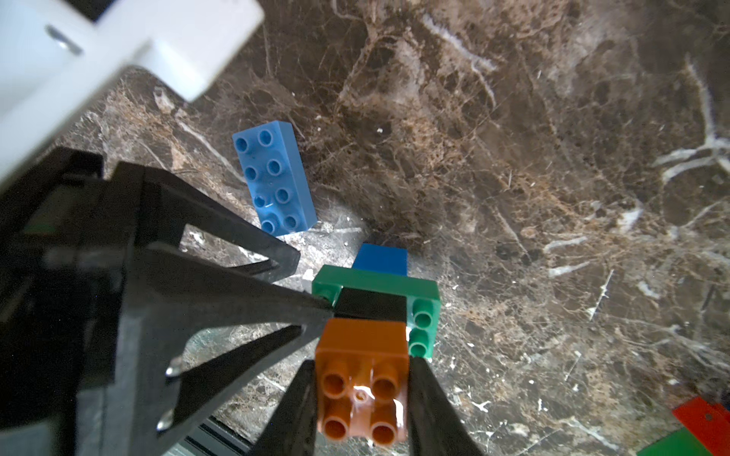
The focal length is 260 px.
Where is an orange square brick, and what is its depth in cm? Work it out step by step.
Pixel: (362, 355)
Edge pixels: (315, 379), (407, 385)
Size in the image = √((407 − 315)² + (385 − 379)²) = 92 px
Actual size ≈ 3.1 cm
Distance = focal length × actual size / size in the image = 260 × 3.1 / 92 = 8.8 cm
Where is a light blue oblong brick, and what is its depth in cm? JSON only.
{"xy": [274, 177], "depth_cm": 16.0}
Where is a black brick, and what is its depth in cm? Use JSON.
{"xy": [372, 304], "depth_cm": 11.4}
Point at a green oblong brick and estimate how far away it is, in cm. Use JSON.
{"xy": [424, 315], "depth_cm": 12.3}
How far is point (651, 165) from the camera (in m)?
0.141
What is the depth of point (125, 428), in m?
0.066
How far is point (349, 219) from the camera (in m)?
0.178
